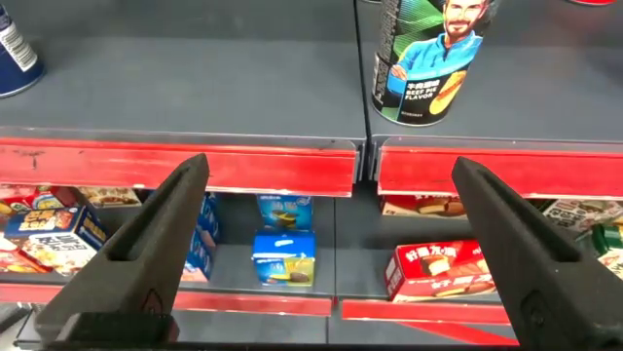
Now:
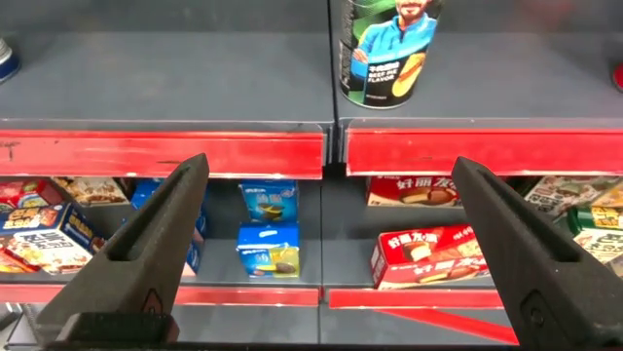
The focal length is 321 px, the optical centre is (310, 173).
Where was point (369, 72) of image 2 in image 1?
[407, 89]
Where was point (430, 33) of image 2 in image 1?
[474, 51]
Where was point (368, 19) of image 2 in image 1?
[411, 35]
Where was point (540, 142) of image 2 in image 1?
[583, 166]
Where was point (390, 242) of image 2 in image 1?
[408, 255]
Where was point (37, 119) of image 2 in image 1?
[62, 128]
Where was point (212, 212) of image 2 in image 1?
[225, 217]
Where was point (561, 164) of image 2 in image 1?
[604, 188]
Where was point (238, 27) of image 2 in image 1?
[265, 35]
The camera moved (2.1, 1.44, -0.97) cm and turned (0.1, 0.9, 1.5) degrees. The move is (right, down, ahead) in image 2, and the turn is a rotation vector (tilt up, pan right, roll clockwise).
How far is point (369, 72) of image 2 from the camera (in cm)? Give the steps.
In image 1: (407, 89)
Lens distortion: small
Corrected for the turn = (407, 89) rotated by (-0.1, -0.9, -1.5) degrees = (399, 88)
Disparity in x = 399 - 369 = 30 px
Pixels from centre = 399 - 310 = 89 px
Depth = (focal length * move right - pixels from centre * move ahead) / disparity = (321 * 2.1 - 89 * (-0.97)) / 30 = (674.1 - (-86.33)) / 30 = 760.43 / 30 = 25.3 cm
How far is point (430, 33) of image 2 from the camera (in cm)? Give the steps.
In image 1: (474, 51)
Lens distortion: small
Corrected for the turn = (474, 51) rotated by (-0.1, -0.9, -1.5) degrees = (464, 48)
Disparity in x = 464 - 430 = 34 px
Pixels from centre = 464 - 310 = 154 px
Depth = (focal length * move right - pixels from centre * move ahead) / disparity = (321 * 2.1 - 154 * (-0.97)) / 34 = (674.1 - (-149.38)) / 34 = 823.48 / 34 = 24.2 cm
